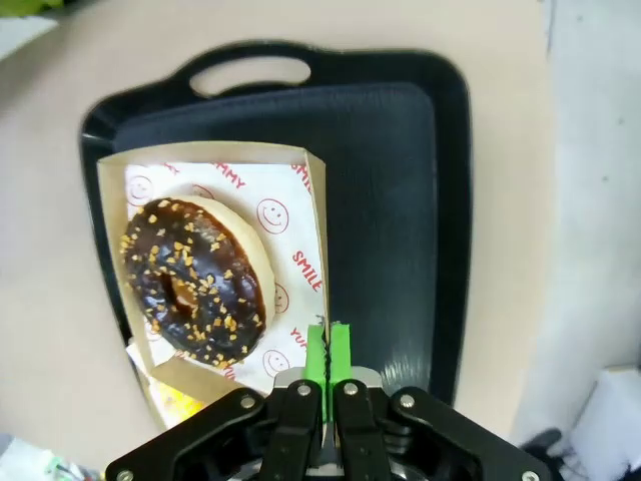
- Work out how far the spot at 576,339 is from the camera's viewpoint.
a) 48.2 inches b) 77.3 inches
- a)
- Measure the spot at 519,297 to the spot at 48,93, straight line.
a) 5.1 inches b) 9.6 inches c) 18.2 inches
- c)
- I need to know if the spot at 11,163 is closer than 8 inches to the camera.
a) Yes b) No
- b)
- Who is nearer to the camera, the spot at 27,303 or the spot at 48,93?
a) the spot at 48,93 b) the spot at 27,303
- a)
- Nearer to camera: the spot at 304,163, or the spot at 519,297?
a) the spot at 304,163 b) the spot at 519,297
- a)
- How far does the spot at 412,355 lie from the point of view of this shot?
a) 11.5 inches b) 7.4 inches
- a)
